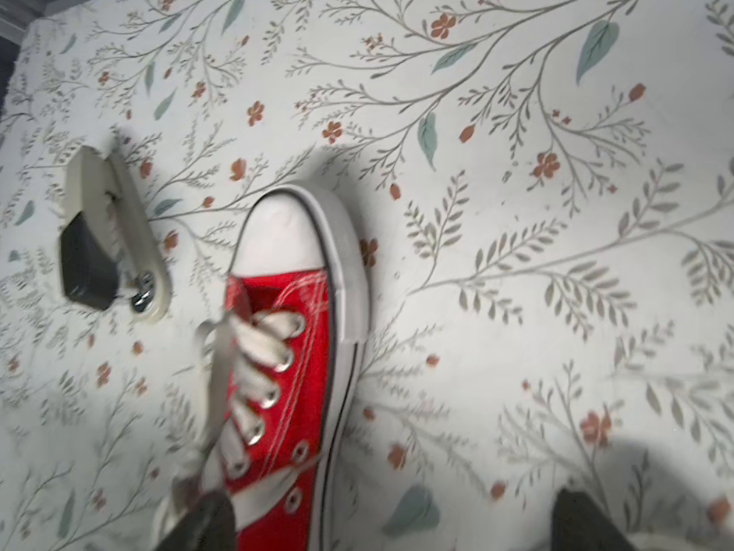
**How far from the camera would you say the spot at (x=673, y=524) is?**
0.202 meters.

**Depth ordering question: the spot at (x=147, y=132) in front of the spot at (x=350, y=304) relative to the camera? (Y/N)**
N.

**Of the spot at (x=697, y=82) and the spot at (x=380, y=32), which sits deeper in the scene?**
The spot at (x=380, y=32).

